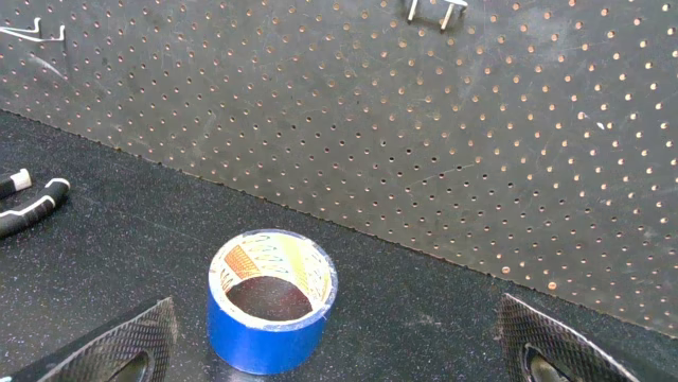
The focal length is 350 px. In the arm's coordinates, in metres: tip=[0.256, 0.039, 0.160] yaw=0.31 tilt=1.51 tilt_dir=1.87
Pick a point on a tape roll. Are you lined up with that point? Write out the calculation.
Tape roll: at (272, 297)
Going straight down, the gripper lands: below the picture
Offset right in the picture ≈ -0.017 m
Offset up in the picture ≈ 0.127 m
Picture right, in the arm's axes = (cos(yaw), sin(yaw)) = (cos(0.31), sin(0.31)) = (0.952, 0.305)
Picture up, in the arm's axes = (-sin(yaw), cos(yaw)) = (-0.305, 0.952)
Move = offset right × picture right + offset up × picture up = -0.017 × (0.952, 0.305) + 0.127 × (-0.305, 0.952) = (-0.055, 0.116) m
Target = tip + move = (0.256, 0.039) + (-0.055, 0.116) = (0.201, 0.155) m
Distance to move = √((-0.055)² + 0.116²) = 0.128 m
Lined up (within 0.02 m)? 0.128 ≥ 0.02, so no
